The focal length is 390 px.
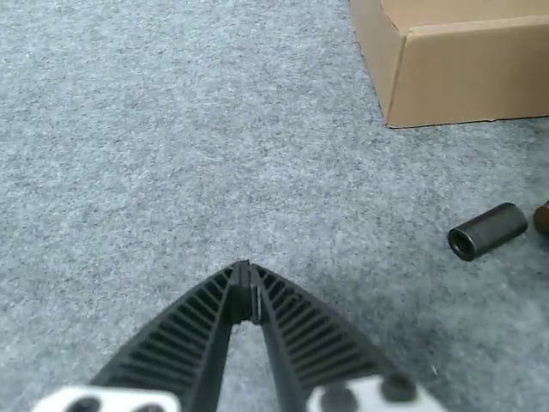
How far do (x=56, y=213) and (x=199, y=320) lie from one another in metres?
0.178

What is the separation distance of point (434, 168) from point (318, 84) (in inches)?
4.19

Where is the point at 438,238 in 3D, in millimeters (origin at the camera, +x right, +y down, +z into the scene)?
(88, 17, 207)

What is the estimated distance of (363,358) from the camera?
3.30 inches

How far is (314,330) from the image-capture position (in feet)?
0.310

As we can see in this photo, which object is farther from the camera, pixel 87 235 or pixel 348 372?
pixel 87 235

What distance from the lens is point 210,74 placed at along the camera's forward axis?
30.2 centimetres

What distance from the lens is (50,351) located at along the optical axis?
187 millimetres

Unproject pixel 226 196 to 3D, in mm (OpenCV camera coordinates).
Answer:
(-28, -6, 233)

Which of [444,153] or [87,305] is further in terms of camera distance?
[444,153]

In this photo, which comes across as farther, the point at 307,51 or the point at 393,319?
the point at 307,51

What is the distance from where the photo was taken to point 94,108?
289 mm

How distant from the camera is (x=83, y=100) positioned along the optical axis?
295 mm

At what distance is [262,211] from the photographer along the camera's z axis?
0.736 feet

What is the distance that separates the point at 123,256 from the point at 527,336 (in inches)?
8.03

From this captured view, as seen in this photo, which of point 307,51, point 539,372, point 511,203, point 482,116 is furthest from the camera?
point 307,51

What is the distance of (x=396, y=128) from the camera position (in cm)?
25.5

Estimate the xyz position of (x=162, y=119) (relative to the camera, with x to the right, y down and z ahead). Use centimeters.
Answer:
(-7.9, -6.2, 27.6)

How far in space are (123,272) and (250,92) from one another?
6.16 inches

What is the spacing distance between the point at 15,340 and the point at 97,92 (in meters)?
0.189

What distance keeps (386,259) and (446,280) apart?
0.098ft

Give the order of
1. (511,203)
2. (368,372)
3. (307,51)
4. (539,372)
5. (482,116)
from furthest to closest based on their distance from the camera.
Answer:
(307,51), (482,116), (511,203), (539,372), (368,372)

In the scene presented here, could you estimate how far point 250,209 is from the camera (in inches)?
8.89
